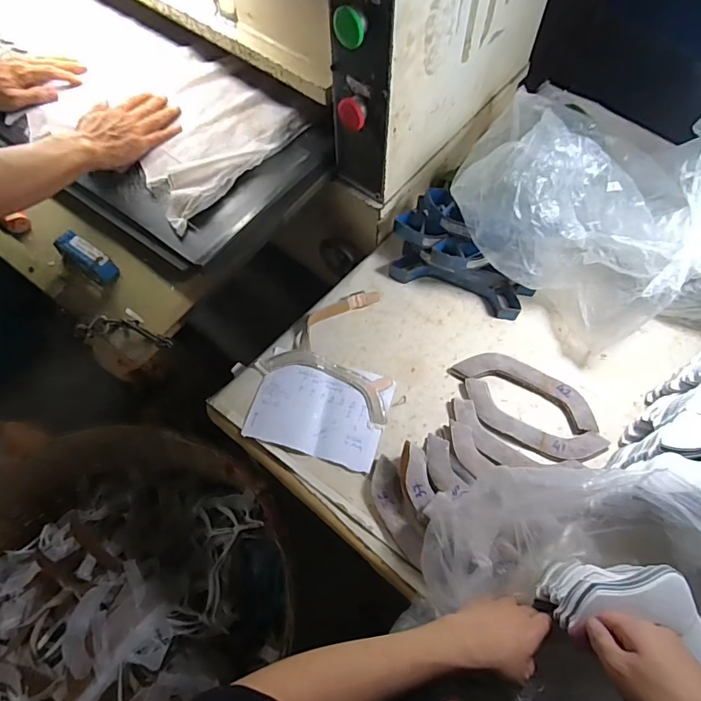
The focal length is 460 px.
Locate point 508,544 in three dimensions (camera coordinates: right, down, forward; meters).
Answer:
(0.205, 0.252, 0.567)

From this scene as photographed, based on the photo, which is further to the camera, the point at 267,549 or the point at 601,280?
the point at 267,549

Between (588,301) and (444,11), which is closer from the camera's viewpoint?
(444,11)

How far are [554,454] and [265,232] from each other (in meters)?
0.553

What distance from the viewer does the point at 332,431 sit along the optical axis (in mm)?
701

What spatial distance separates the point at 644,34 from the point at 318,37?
1.515 metres

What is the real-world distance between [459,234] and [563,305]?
0.215 meters

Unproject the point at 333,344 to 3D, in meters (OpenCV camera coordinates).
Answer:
(-0.026, -0.005, 0.781)

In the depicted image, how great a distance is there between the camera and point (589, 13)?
1732 millimetres

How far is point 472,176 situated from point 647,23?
142.9cm

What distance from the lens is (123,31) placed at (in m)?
0.929

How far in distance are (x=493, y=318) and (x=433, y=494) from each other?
1.105ft

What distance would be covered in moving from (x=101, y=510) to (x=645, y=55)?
213.6 cm

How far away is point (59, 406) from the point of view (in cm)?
95.9

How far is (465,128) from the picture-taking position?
0.869m

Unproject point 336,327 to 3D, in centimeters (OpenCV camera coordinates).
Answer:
(-2.1, -3.3, 79.6)

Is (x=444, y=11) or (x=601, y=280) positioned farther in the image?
(x=601, y=280)

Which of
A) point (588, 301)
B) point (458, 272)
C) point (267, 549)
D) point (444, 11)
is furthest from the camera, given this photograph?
point (267, 549)

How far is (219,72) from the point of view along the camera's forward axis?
0.859 metres

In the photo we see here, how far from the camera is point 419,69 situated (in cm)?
64.8

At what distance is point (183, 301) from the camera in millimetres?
693

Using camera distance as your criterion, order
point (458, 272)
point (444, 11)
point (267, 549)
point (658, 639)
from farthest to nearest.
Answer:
point (267, 549) > point (458, 272) > point (444, 11) > point (658, 639)

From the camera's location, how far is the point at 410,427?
0.700 m
